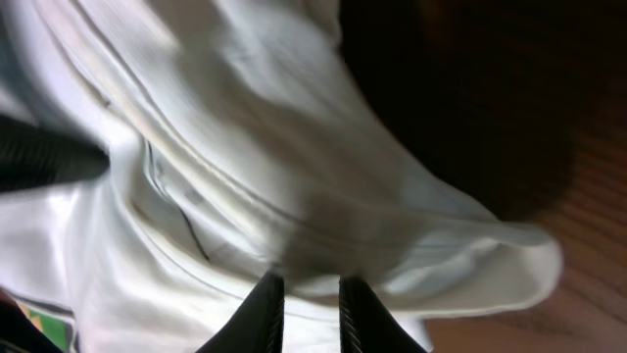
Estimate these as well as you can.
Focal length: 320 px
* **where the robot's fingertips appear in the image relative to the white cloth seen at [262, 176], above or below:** Below.
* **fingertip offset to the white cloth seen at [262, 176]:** Left by 1.7 centimeters, then up by 2.5 centimeters, then forward by 2.8 centimeters.
